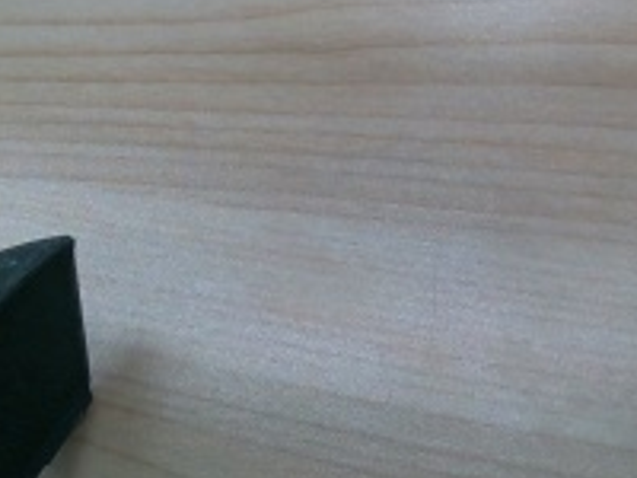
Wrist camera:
For this image, determine the depth of point <399, 409>.
9.6 cm.
I'm wondering how far point <20, 141> is from point <377, 90>.
6.1 cm.
Is point <523, 106> at less than 5 cm from the camera?
No.
Camera distance of point <269, 100>?
11.9 cm.
How far from the camera would you say point <332, 97> is?
11.9 cm.
depth from camera for point <138, 97>
12.2 cm.
Is the camera more than 6.2 cm away from point <20, 141>?
Yes.
